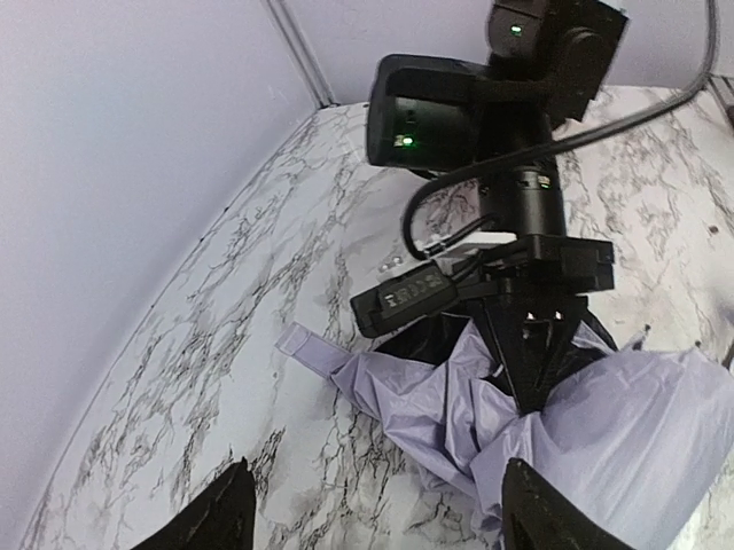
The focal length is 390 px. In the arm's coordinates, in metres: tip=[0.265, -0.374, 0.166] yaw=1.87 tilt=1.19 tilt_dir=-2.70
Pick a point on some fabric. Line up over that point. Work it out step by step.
Fabric: at (631, 438)
Going straight down, the gripper lands at: (464, 528)
Error right in the image ≈ 0.089 m
Error up in the image ≈ 0.016 m
Image right, in the arm's axes = (cos(yaw), sin(yaw)) = (cos(1.87), sin(1.87)) = (-0.295, 0.956)
Image up, in the arm's axes = (-sin(yaw), cos(yaw)) = (-0.956, -0.295)
Move = error right × image right + error up × image up = 0.089 × (-0.295, 0.956) + 0.016 × (-0.956, -0.295) = (-0.042, 0.080) m
Target = tip + move = (0.265, -0.374) + (-0.042, 0.080) = (0.223, -0.294) m
Distance to move = √((-0.042)² + 0.080²) = 0.090 m
Lined up before the move (within 0.02 m)? 0.090 ≥ 0.02, so no
